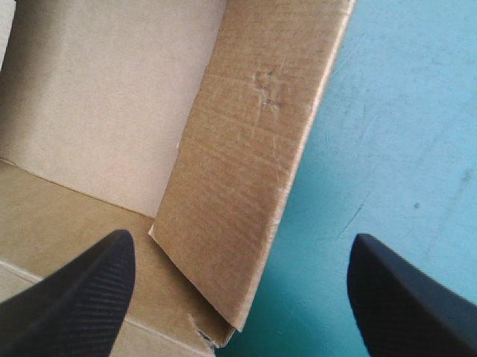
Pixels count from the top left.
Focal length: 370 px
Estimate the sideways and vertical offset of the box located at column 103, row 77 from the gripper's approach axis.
left by 10.5 centimetres / up by 3.3 centimetres
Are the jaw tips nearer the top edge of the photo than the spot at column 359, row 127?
no
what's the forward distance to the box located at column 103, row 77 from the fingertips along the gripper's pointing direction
around 18.5 centimetres
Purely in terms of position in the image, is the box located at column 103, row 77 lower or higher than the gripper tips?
higher
